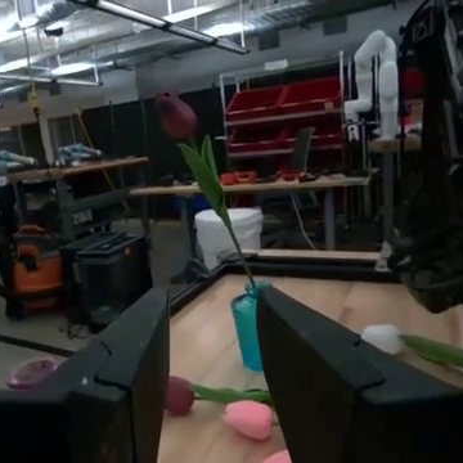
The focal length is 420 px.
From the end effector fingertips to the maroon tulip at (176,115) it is 32.0 centimeters.
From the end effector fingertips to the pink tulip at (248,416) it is 30.7 centimeters.
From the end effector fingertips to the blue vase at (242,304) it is 39.5 centimeters.
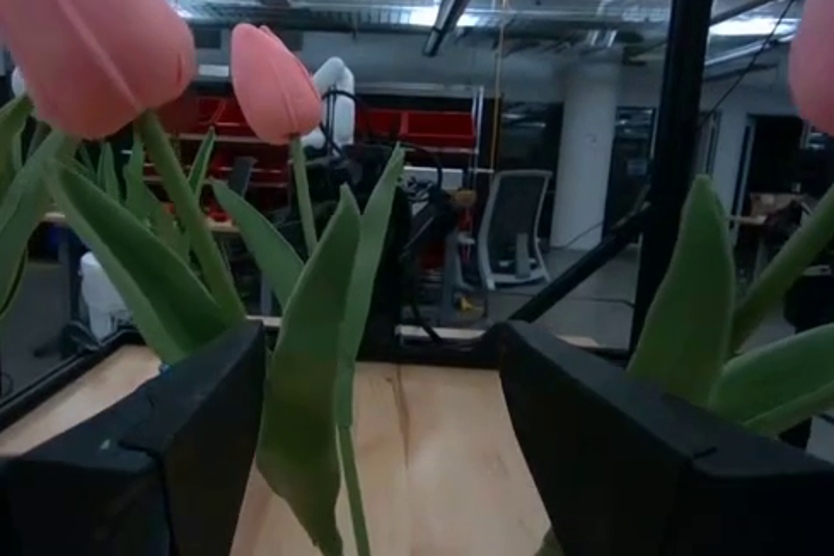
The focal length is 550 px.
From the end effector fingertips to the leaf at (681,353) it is 5.1 centimeters.
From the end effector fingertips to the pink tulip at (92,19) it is 8.0 centimeters.
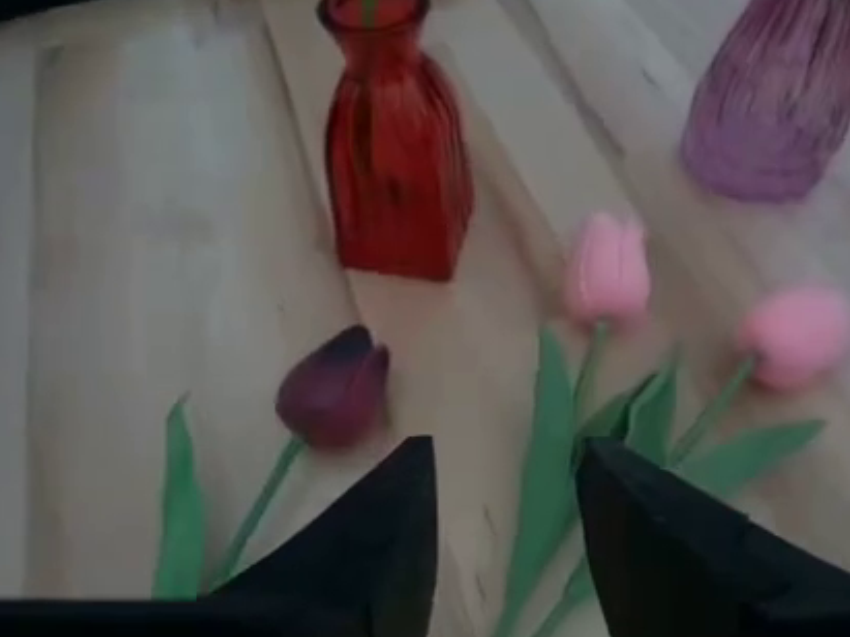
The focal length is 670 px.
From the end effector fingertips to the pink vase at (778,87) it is 23.9 centimeters.
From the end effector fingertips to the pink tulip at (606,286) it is 16.7 centimeters.
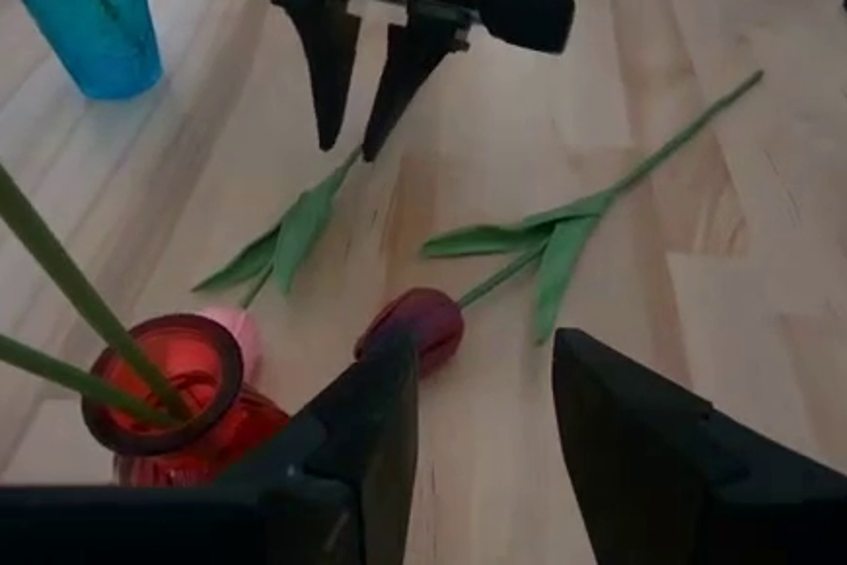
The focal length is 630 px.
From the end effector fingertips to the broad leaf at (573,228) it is 22.6 centimeters.
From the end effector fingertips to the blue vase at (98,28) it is 36.8 centimeters.
